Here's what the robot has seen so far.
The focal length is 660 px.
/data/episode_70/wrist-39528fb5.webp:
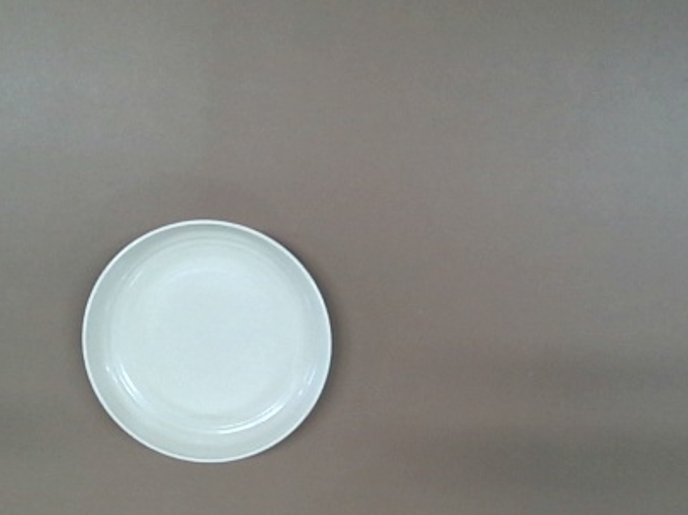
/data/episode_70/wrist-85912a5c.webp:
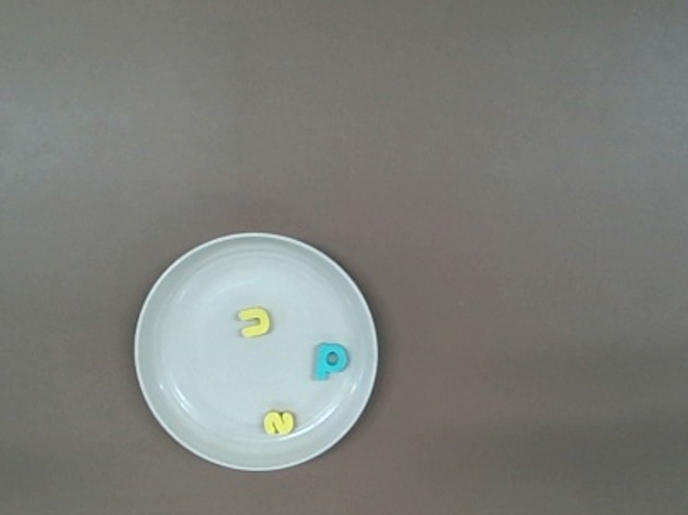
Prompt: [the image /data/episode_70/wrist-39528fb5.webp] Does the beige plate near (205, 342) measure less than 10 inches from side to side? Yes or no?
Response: Yes

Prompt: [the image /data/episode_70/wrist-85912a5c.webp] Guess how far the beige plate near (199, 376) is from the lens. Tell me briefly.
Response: About 22.1 inches.

